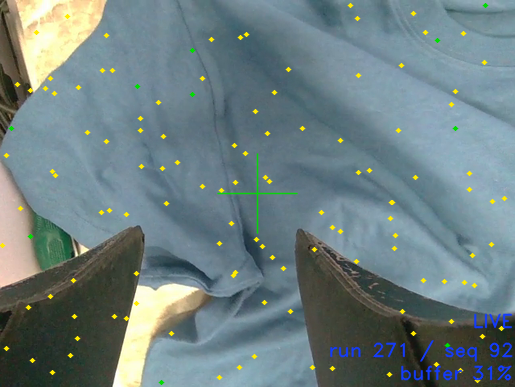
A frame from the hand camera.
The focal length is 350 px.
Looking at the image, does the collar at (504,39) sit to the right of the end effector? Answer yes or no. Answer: Yes.
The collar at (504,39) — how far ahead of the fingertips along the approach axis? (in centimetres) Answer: 14.2 cm.
